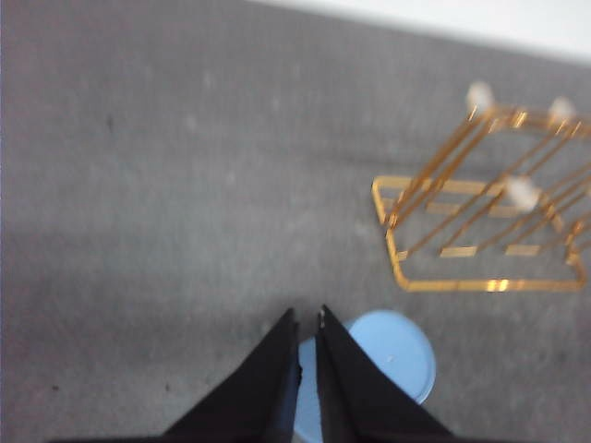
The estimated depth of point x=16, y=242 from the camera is 33.4 cm.
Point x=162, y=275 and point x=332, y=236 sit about 16.3 cm from each other.
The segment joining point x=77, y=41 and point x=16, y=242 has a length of 25.2 cm.
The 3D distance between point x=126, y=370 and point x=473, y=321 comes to 30.9 cm.
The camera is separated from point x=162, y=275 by 35.2 cm.
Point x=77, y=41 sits 46.3 cm from the camera.
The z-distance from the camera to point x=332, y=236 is 41.7 cm.
